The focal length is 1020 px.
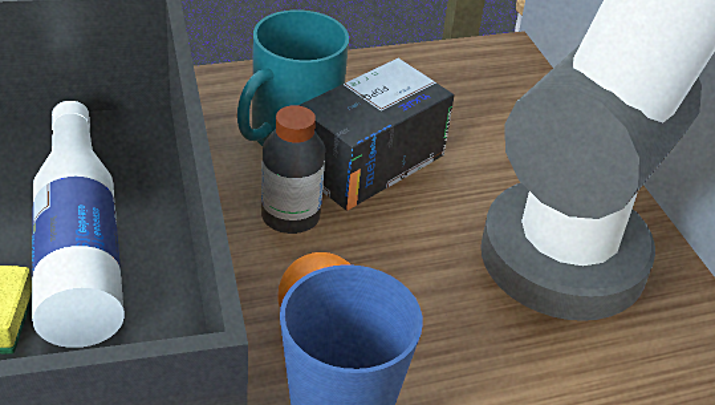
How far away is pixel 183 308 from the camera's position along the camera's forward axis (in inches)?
29.99

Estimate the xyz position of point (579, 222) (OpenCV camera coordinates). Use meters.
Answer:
(0.164, 0.015, 0.754)

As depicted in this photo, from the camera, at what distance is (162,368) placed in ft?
1.927

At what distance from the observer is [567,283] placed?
0.767m

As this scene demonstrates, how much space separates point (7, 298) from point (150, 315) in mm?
100

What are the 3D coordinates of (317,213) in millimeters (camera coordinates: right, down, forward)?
(-32, 9, 837)

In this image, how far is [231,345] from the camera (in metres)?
0.589

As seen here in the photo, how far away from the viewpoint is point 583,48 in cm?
69.1

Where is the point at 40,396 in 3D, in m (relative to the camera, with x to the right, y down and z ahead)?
(-0.177, 0.108, 0.579)

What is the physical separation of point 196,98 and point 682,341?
41.1 cm

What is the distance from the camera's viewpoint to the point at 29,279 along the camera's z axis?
2.444 ft

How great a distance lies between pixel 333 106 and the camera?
33.48 inches

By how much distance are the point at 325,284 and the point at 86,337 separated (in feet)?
0.613

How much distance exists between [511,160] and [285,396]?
23.1 cm

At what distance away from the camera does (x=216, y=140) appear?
91.6 centimetres

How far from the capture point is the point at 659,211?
2.921 ft
